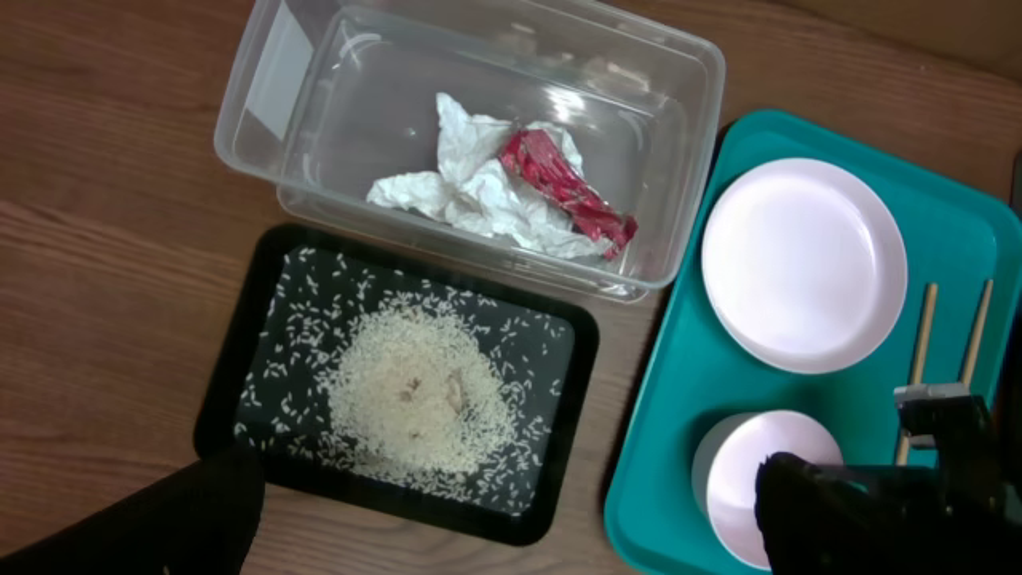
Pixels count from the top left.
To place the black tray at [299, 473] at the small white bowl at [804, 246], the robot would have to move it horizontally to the right in the image.
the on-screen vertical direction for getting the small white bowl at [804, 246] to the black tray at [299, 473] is down
